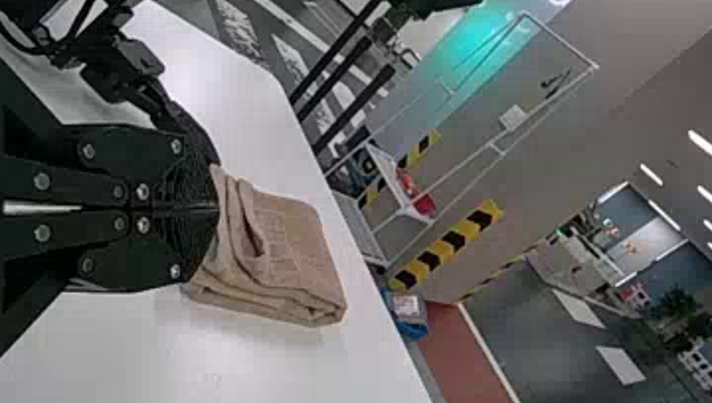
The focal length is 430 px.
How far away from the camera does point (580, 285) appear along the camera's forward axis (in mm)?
7578

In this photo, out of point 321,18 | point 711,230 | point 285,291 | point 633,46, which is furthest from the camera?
point 711,230

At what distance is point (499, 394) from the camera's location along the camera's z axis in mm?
2702

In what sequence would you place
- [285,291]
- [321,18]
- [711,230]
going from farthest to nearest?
1. [711,230]
2. [321,18]
3. [285,291]

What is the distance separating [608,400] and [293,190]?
16.812ft

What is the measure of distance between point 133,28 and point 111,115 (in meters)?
0.28

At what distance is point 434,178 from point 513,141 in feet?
1.69

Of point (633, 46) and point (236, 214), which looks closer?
point (236, 214)

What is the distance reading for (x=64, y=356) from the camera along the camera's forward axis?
12.37 inches

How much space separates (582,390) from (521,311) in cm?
89.5

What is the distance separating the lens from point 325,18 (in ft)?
21.63

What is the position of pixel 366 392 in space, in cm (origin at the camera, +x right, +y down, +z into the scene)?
(1.3, 23.4, 52.2)

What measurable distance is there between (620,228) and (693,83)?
922.4 centimetres

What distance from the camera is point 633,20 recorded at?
205.5 centimetres

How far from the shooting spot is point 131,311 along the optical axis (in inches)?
14.87

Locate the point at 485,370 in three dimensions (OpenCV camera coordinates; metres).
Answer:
(0.850, 1.112, 2.785)

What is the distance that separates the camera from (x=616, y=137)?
7.224ft

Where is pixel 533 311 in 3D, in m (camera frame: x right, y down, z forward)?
(1.982, 1.231, 4.750)

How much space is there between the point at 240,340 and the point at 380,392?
20.6cm

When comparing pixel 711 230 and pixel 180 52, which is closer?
pixel 180 52

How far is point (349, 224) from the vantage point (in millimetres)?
2599

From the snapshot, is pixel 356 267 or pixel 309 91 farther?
pixel 309 91

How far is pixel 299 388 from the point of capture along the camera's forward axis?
1.479 feet
